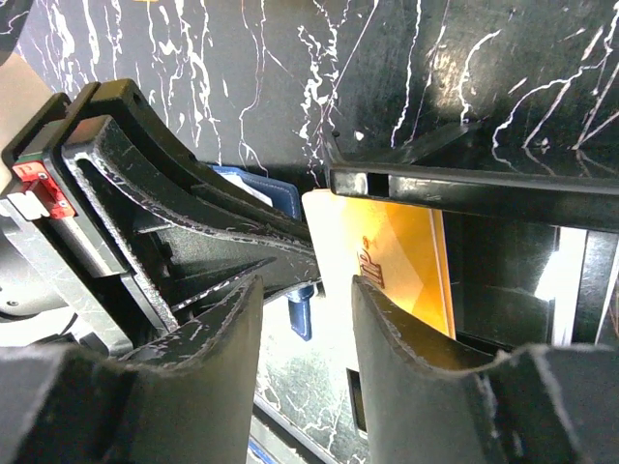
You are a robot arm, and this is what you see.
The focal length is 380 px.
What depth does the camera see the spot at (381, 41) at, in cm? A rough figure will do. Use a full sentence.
The estimated depth of the spot at (381, 41) from the camera is 17 cm.
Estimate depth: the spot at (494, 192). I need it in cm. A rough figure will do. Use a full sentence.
In camera coordinates, the spot at (494, 192) has a depth of 9 cm.
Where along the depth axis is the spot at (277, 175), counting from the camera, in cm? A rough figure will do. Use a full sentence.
The z-distance from the camera to the spot at (277, 175) is 24 cm.
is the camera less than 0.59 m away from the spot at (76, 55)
yes
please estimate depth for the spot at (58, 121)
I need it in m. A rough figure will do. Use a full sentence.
The spot at (58, 121) has a depth from the camera of 0.12 m.
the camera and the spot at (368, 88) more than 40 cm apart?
no
